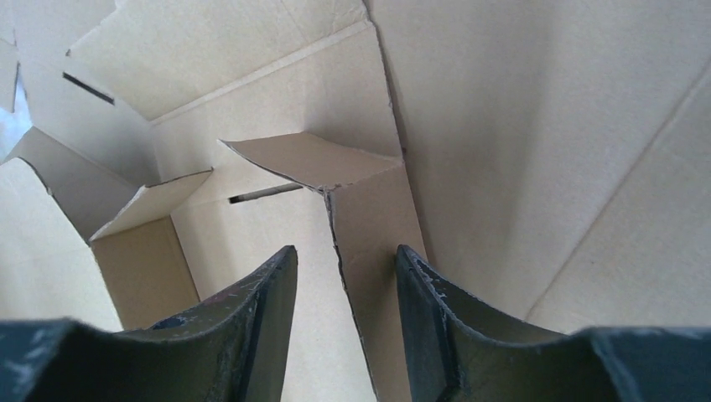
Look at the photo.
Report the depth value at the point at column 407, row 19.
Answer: Around 6.2 in.
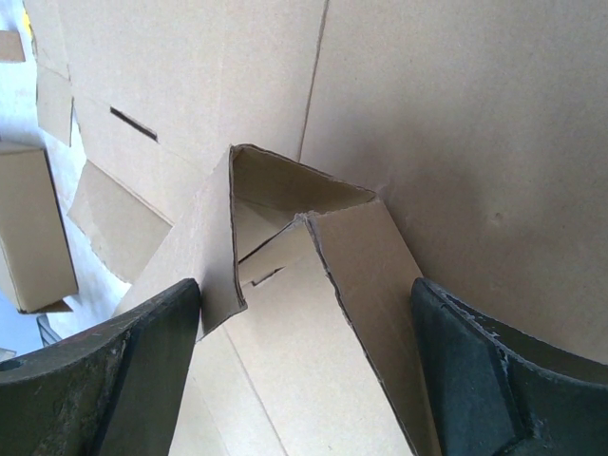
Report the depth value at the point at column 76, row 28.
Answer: Around 13.2 in.
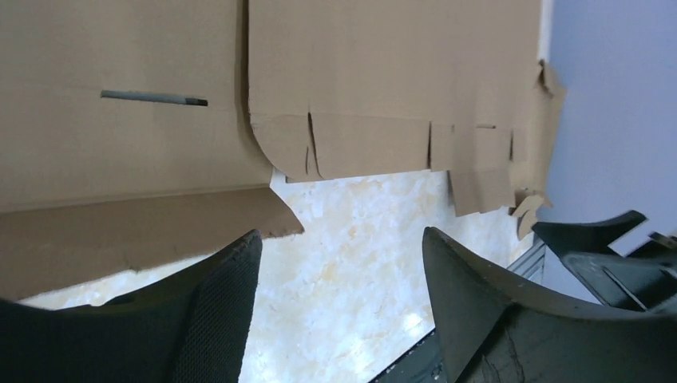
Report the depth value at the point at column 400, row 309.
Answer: Around 17.7 in.
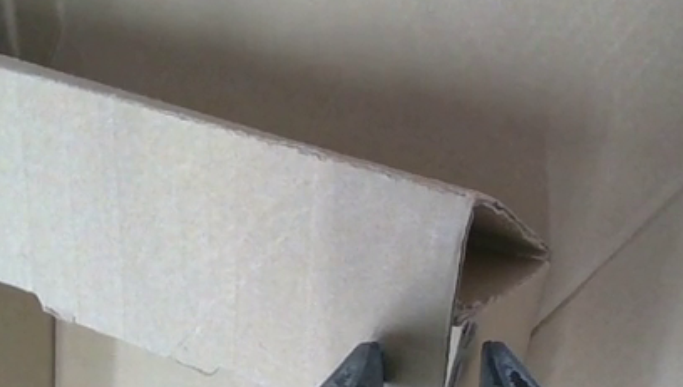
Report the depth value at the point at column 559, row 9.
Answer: Around 6.9 in.
